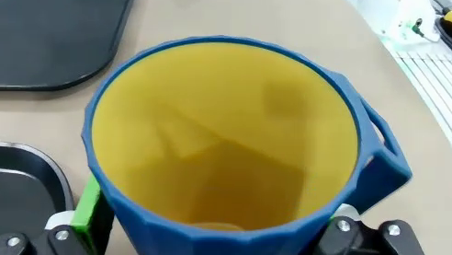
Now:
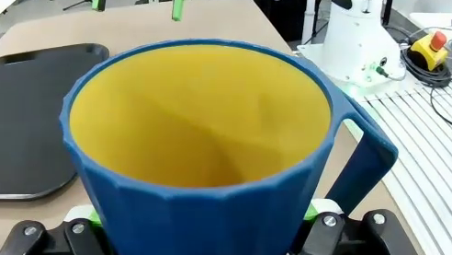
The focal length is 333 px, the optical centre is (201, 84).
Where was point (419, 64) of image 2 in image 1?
[451, 35]
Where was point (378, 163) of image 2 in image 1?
on the gripper
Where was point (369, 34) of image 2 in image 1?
out of view
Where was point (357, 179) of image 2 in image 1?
on the gripper
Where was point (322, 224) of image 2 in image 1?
on the gripper
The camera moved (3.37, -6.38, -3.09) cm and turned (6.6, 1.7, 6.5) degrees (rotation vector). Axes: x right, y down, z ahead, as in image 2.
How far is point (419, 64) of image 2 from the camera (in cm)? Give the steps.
Match in image 1: (451, 35)
Lens distortion: too large to triangulate
Depth by eye ≈ 71.8 cm
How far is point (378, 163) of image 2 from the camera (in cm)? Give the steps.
Match in image 1: it moves with the camera, so can't triangulate
Depth by eye ≈ 10.5 cm
